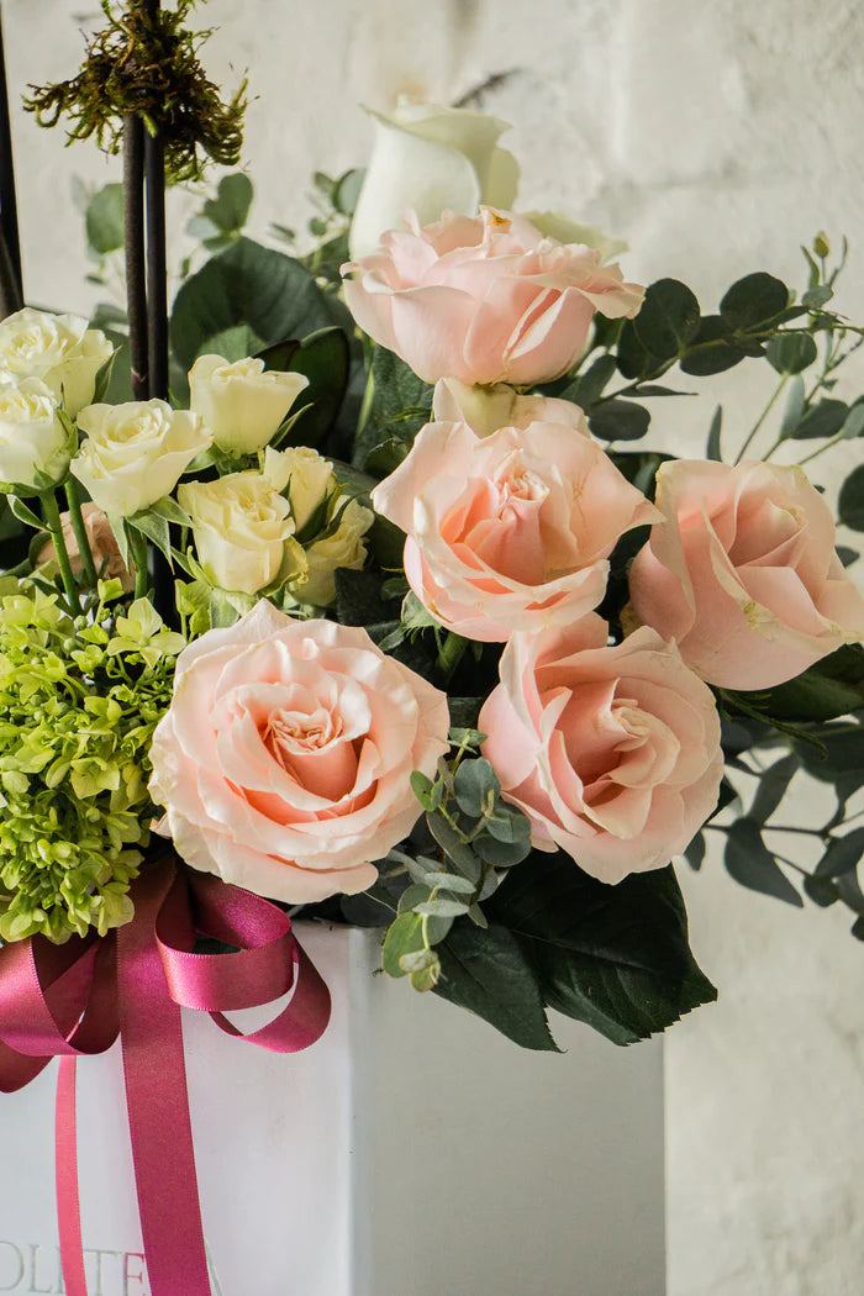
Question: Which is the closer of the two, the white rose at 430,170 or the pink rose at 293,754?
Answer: Looks like the pink rose.

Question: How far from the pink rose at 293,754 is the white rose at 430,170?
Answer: I get 9.8 inches.

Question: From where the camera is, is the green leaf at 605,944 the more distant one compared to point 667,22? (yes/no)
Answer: No.

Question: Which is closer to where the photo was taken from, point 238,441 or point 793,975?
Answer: Pretty sure it's point 238,441.

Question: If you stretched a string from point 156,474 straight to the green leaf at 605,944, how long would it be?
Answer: Looks like 7.2 inches.

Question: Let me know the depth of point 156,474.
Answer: Somewhere near 19.4 inches.

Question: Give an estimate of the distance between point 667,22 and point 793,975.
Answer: roughly 17.1 inches

